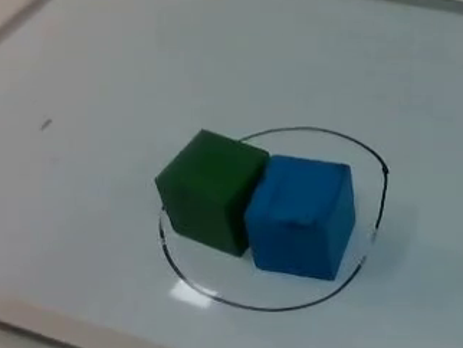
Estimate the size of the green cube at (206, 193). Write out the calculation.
Real span ≈ 6.4 cm
Opposite edges: (192, 240), (225, 138)
Apparent span = √((225 - 192)² + (240 - 138)²) = 107 px
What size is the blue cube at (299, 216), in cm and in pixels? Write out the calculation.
Real span ≈ 6.6 cm
Opposite edges: (291, 273), (308, 160)
Apparent span = √((308 - 291)² + (273 - 160)²) = 114 px
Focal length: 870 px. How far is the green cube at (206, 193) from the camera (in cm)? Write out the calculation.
Distance = focal length × real span / apparent span = 870 × 6.4 / 107 = 52.0 cm
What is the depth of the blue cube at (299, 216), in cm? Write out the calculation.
Distance = focal length × real span / apparent span = 870 × 6.6 / 114 = 50.4 cm
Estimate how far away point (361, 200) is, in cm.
55.3
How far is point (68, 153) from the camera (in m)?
0.603
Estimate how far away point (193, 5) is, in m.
0.724
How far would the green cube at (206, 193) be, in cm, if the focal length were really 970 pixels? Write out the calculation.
Distance = focal length × real span / apparent span = 970 × 6.4 / 107 = 58.0 cm
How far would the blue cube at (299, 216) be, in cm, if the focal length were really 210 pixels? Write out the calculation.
Distance = focal length × real span / apparent span = 210 × 6.6 / 114 = 12.2 cm
